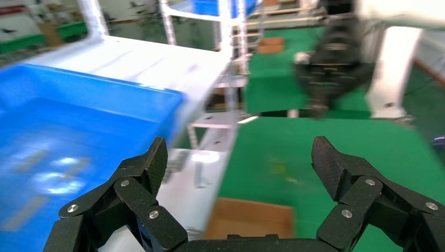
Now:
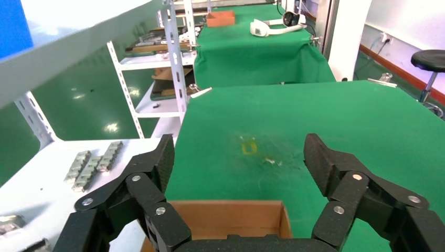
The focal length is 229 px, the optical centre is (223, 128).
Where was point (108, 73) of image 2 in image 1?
hidden
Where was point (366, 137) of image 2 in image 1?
hidden
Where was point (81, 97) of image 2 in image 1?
hidden
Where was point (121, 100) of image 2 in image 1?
hidden
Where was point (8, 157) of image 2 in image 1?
hidden
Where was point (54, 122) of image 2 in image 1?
hidden
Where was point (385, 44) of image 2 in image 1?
out of view
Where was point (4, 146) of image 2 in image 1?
hidden
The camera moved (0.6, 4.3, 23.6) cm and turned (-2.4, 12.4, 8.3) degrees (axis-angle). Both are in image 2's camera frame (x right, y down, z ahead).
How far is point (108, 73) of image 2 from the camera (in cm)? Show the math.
Same point in image 1: hidden, so can't triangulate
Estimated depth ≈ 260.1 cm
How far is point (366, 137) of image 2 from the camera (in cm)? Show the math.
Same point in image 1: hidden, so can't triangulate
Estimated depth ≈ 42.7 cm
